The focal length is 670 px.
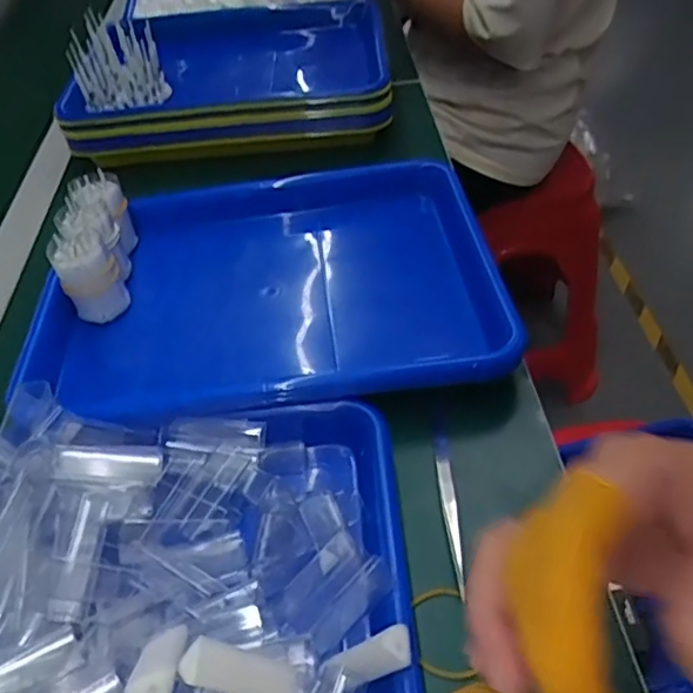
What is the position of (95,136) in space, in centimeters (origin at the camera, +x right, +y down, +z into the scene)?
(-26.4, -22.1, 70.0)

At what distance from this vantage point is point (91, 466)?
0.365m

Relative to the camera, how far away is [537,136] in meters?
1.052

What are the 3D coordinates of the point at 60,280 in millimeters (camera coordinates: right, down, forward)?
(-208, -48, 485)

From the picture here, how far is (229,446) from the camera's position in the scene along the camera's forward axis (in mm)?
391

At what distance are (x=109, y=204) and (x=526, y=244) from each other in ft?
2.807

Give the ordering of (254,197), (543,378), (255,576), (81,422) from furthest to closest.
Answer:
(543,378) > (254,197) > (81,422) > (255,576)

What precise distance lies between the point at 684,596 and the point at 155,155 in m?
0.680

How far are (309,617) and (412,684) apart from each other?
0.208 feet

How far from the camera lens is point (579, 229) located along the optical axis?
3.942 feet

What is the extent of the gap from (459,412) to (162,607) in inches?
8.62

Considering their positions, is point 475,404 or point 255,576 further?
point 475,404

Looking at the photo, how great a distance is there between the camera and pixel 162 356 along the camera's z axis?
56.7 centimetres

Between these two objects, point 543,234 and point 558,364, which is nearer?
point 543,234

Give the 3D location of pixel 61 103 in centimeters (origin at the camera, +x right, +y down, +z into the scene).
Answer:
(-29.3, -24.9, 68.4)

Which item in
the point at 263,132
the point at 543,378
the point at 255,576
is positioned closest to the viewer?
the point at 255,576

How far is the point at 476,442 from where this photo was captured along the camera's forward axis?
433 mm

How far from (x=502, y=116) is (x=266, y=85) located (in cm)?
38.3

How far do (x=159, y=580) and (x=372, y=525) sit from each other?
115 millimetres

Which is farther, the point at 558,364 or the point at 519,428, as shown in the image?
the point at 558,364

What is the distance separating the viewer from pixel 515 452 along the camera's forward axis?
1.381 ft

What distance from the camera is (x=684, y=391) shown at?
1.409m

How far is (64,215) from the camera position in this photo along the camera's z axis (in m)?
0.513
